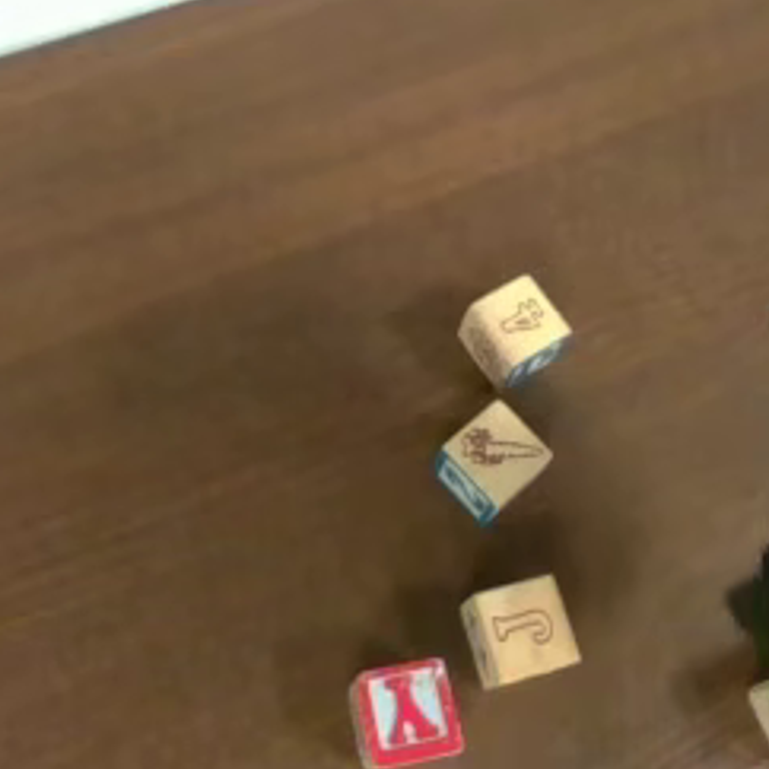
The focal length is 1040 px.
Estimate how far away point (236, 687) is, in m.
0.367
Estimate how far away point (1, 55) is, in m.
0.488
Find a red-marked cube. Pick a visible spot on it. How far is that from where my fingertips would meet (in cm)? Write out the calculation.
Where the fingertips would meet: at (338, 640), depth: about 9.5 cm
Red-marked cube: at (405, 716), depth: about 33.8 cm
Ahead = object depth - fingertip depth = 33.8 - 9.5 = 24.3 cm
Right of the fingertips: about 1.9 cm
Down from the fingertips: about 11.1 cm
Straight-line distance = sqrt(ahead^2 + right^2 + down^2) = sqrt(24.3^2 + 1.9^2 + 11.1^2) = 26.8 cm
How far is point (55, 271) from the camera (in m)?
0.438
